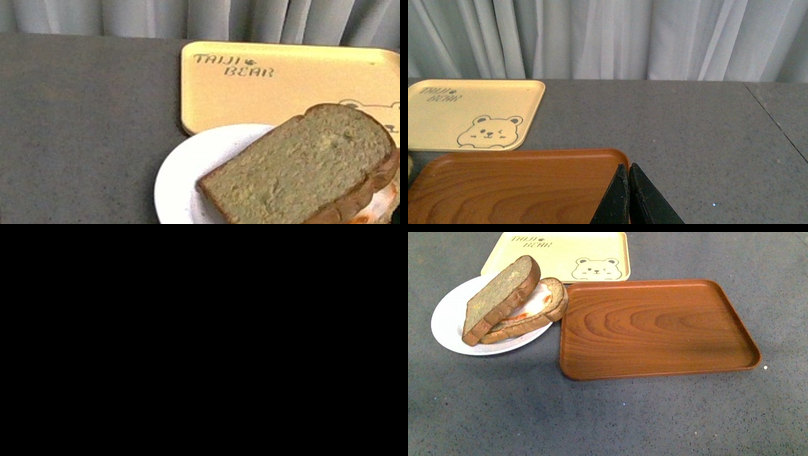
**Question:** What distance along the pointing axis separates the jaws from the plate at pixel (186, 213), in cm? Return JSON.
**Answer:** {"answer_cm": 22.8}

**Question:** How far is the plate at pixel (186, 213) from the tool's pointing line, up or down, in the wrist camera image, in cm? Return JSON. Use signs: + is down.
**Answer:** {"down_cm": 21.2}

